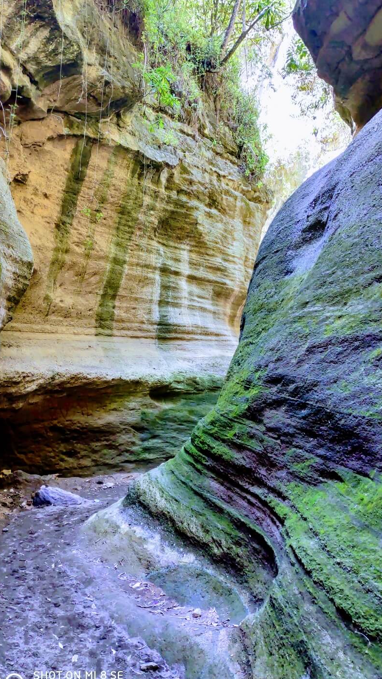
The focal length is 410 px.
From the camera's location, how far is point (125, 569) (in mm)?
2977

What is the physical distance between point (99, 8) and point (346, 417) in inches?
267

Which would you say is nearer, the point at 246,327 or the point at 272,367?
the point at 272,367

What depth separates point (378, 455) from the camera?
6.29ft

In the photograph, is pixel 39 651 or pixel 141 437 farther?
pixel 141 437

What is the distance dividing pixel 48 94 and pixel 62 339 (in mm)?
3372

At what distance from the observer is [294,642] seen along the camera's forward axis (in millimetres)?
1771

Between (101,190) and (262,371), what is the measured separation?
455 cm

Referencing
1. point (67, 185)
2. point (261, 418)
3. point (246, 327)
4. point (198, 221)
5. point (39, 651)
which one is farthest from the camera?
point (198, 221)

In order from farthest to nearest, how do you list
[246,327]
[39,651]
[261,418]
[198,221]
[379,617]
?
[198,221], [246,327], [261,418], [39,651], [379,617]

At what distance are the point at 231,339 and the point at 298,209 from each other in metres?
4.26

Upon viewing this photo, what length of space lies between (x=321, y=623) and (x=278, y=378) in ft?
4.70

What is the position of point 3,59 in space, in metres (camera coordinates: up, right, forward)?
(3.29, -2.20, 4.63)

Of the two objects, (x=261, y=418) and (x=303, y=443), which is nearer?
(x=303, y=443)

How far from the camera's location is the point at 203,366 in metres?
7.02

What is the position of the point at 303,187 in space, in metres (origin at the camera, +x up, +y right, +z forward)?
(1.78, 1.31, 4.73)

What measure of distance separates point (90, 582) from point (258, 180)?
28.7 feet

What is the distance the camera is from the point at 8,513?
162 inches

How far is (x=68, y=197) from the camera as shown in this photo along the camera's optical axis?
235 inches

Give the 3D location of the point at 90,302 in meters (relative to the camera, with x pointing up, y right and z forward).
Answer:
(0.58, -1.56, 6.25)

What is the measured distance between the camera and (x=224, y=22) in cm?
885

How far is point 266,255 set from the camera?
442 centimetres

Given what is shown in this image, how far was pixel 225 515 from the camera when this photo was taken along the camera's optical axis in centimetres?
280
